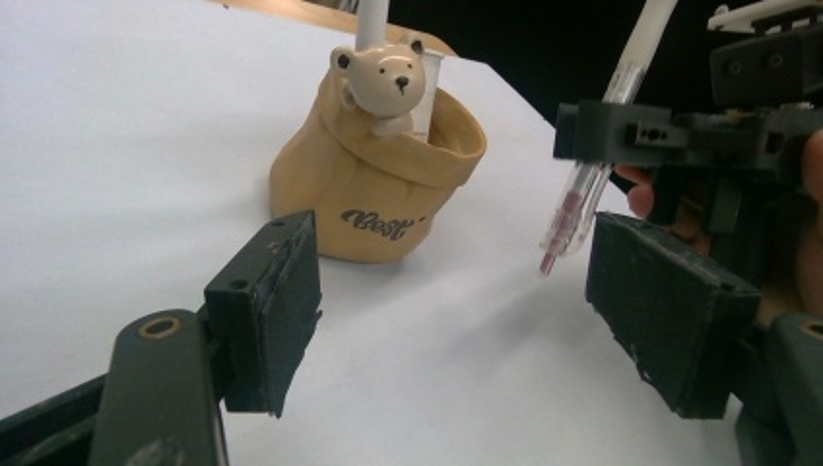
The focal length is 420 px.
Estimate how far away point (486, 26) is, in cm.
125.2
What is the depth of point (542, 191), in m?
0.41
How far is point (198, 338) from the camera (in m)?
0.06
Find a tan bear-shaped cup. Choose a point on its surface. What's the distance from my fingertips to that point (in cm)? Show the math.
Where the fingertips would meet: pixel (449, 257), depth ≈ 11.2 cm
Tan bear-shaped cup: pixel (375, 179), depth ≈ 17.1 cm
Ahead = object depth - fingertip depth = 17.1 - 11.2 = 5.9 cm
Right of the fingertips ≈ -2.4 cm
Down from the fingertips ≈ -2.8 cm
Total distance = √(ahead² + right² + down²) = √(5.9² + (-2.4)² + (-2.8)²) = 7.0 cm
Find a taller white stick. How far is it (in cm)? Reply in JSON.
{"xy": [369, 24], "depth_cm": 17.5}
